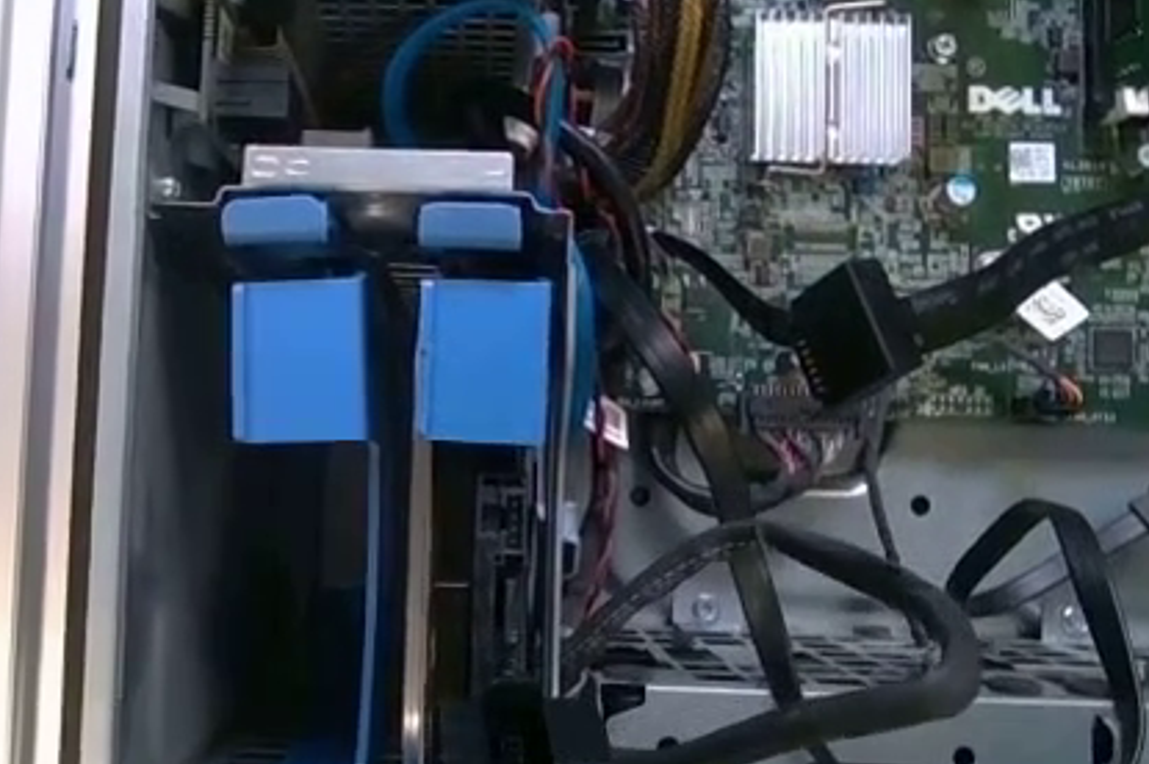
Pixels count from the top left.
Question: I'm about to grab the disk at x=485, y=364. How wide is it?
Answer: About 19mm

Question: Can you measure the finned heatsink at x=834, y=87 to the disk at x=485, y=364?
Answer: About 185mm

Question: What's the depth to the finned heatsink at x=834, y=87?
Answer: About 303mm

